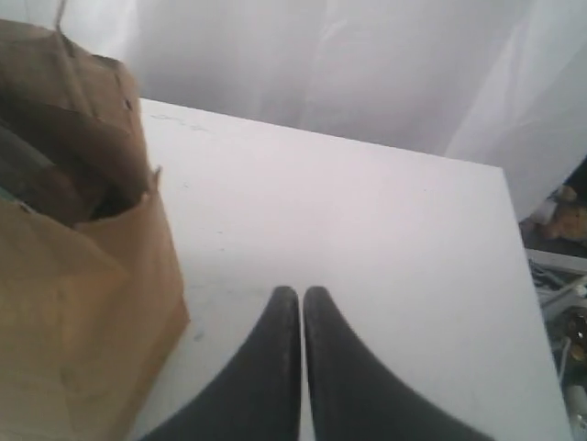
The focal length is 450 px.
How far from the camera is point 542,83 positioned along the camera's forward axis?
613 mm

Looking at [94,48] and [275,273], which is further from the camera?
[94,48]

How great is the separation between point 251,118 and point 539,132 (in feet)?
1.424

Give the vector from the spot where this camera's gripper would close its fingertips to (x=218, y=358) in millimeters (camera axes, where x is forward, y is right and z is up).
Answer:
(307, -71, -114)

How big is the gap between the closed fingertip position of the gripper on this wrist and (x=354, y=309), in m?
0.382

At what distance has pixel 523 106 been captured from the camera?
64.8 cm

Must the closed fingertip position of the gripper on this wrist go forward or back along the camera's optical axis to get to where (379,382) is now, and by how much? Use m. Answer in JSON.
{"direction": "back", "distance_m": 0.047}

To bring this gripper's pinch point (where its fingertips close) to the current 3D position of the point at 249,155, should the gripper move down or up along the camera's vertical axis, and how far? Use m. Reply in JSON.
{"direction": "up", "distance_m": 0.093}

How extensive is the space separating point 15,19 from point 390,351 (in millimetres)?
677

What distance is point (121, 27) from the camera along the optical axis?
2.020 ft

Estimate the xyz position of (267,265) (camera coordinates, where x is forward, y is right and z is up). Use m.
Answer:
(0.497, -0.028, -0.071)

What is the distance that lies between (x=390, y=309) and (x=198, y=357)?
0.688ft

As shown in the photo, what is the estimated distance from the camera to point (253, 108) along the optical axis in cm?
70.6

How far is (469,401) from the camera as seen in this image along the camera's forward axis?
1.484 ft

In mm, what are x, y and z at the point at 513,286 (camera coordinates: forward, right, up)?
(549, 265, -102)

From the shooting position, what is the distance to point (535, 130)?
674 millimetres

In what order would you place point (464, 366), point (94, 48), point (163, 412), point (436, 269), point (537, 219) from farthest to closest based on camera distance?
point (537, 219), point (94, 48), point (436, 269), point (464, 366), point (163, 412)

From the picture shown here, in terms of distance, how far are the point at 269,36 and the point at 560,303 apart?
0.995m

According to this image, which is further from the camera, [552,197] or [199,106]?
[552,197]

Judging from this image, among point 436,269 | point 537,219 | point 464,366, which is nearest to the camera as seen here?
point 464,366

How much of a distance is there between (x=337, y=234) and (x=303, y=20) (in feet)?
0.937

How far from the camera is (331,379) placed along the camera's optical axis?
7.5 centimetres

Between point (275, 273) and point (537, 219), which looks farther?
point (537, 219)

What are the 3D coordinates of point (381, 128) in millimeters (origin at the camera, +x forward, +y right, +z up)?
(727, 142, 117)

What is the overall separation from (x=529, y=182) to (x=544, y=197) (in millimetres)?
47

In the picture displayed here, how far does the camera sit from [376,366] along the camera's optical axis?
80mm

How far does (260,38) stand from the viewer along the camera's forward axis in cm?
61.8
